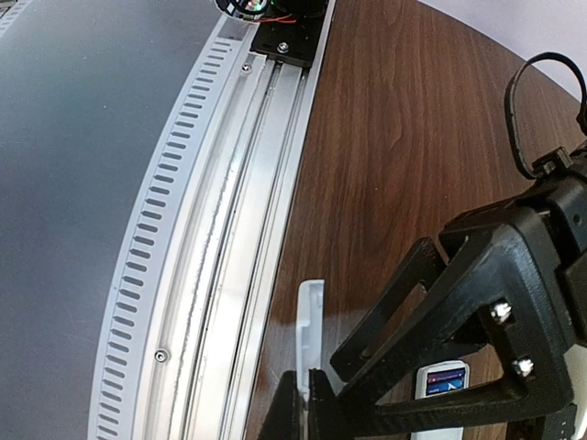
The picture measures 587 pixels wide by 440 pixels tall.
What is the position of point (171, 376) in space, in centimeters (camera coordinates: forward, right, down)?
(20.6, -9.8, 12.3)

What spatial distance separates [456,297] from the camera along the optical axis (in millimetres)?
71

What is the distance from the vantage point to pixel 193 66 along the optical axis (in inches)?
11.03

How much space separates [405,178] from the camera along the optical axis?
29.4 cm

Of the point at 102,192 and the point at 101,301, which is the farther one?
the point at 102,192

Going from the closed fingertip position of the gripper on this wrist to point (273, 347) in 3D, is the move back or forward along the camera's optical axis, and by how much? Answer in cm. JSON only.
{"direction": "forward", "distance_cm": 13.8}

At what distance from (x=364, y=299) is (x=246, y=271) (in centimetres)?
10.2

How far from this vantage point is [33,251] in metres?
0.204

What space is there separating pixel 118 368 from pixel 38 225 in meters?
0.144

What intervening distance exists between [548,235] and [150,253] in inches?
9.69

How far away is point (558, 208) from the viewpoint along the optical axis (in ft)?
0.215

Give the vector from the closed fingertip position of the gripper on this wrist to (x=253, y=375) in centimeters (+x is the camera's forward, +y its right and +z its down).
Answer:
(12.9, -3.6, 6.9)

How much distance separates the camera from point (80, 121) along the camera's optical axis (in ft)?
0.794

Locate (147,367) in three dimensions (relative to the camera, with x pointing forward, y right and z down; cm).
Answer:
(20.4, -11.7, 11.6)

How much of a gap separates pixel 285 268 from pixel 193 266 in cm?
7.4

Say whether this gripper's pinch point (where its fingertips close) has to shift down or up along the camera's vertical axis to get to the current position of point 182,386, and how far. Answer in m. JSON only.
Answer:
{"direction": "down", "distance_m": 0.076}

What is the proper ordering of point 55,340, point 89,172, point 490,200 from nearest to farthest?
point 55,340 → point 89,172 → point 490,200

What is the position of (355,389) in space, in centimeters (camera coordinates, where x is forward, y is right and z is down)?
(8.3, 1.7, 5.1)

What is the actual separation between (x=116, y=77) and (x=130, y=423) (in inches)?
12.72

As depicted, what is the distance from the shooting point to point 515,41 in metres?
0.415

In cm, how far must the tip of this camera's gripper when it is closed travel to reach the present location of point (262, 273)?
15.5

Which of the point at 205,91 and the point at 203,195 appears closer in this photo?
the point at 203,195

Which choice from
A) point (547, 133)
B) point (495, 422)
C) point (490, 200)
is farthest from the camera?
point (547, 133)

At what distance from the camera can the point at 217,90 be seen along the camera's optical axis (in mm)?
277

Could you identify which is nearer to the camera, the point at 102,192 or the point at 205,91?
the point at 102,192

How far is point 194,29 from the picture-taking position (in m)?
0.294
